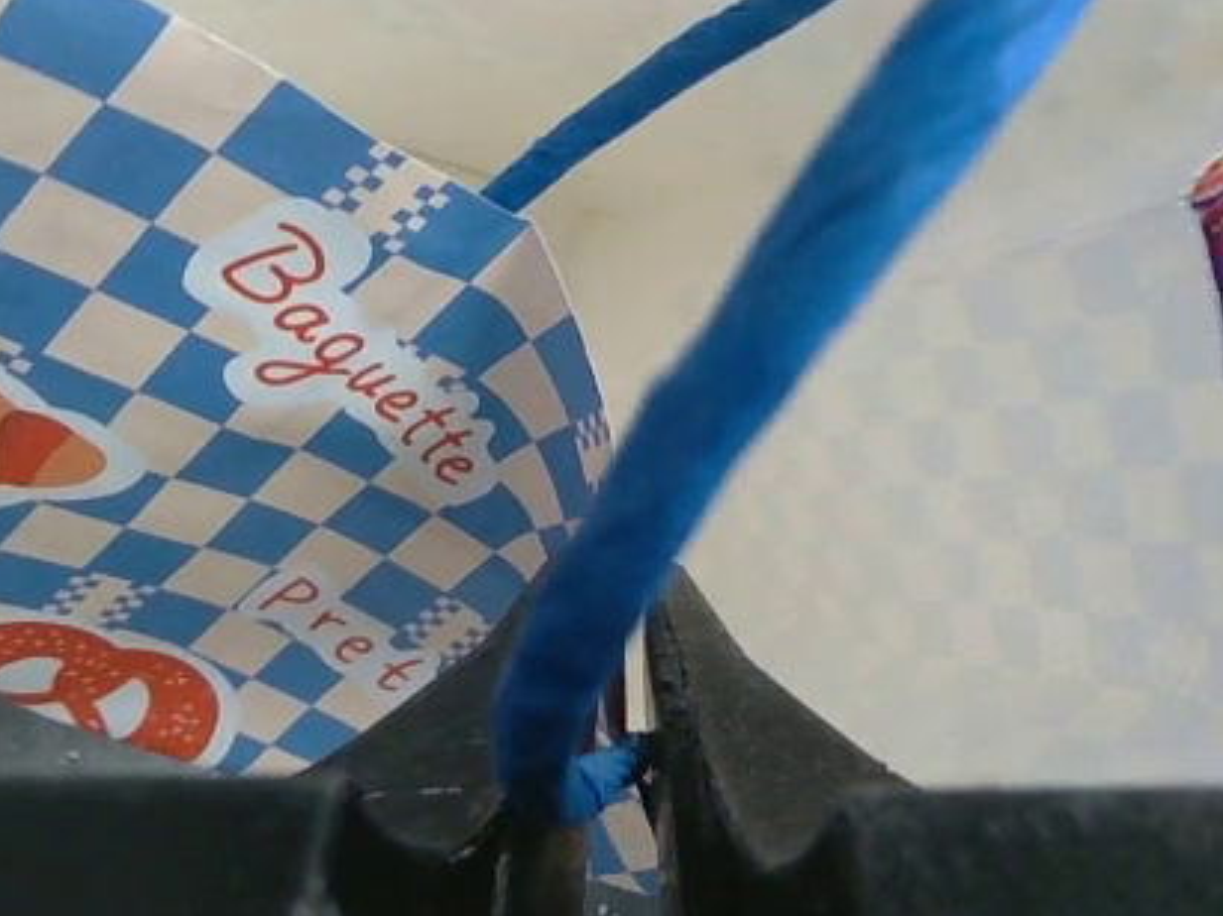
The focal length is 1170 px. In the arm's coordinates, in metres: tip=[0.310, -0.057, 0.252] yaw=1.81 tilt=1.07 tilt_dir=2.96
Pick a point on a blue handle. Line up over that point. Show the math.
Blue handle: at (855, 200)
Going straight down, the gripper lands at: (141, 530)
Gap right in the picture: about -0.044 m (measured parallel to the ground, though from here the point appears right of the landing spot)
Gap up in the picture: about 0.026 m
Picture right, in the arm's axes = (cos(yaw), sin(yaw)) = (cos(1.81), sin(1.81)) = (-0.237, 0.972)
Picture up, in the arm's axes = (-sin(yaw), cos(yaw)) = (-0.972, -0.237)
Move = gap right * picture right + gap up * picture up = -0.044 * (-0.237, 0.972) + 0.026 * (-0.972, -0.237) = (-0.015, -0.049) m
Target = tip + move = (0.310, -0.057) + (-0.015, -0.049) = (0.295, -0.106) m
Distance to move = sqrt((-0.015)^2 + (-0.049)^2) = 0.051 m
Lined up to begin with (within 0.02 m)? 0.051 >= 0.02, so no
